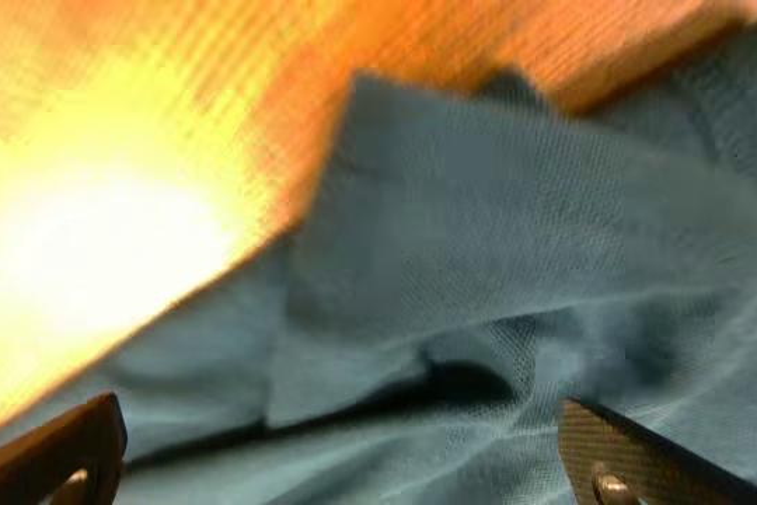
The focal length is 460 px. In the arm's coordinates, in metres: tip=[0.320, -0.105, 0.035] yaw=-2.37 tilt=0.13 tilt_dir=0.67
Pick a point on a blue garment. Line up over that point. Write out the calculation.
Blue garment: at (534, 258)
Going straight down, the gripper lands at: (373, 303)
Gap right in the picture ≈ 0.043 m
Gap up in the picture ≈ 0.021 m
Picture right, in the arm's axes = (cos(yaw), sin(yaw)) = (cos(-2.37), sin(-2.37)) = (-0.717, -0.697)
Picture up, in the arm's axes = (-sin(yaw), cos(yaw)) = (0.697, -0.717)
Move = gap right × picture right + gap up × picture up = 0.043 × (-0.717, -0.697) + 0.021 × (0.697, -0.717) = (-0.016, -0.045) m
Goal = tip + move = (0.320, -0.105) + (-0.016, -0.045) = (0.304, -0.150) m
Length of the move = √((-0.016)² + (-0.045)²) = 0.048 m
Lined up before the move (within 0.02 m)? 0.048 ≥ 0.02, so no
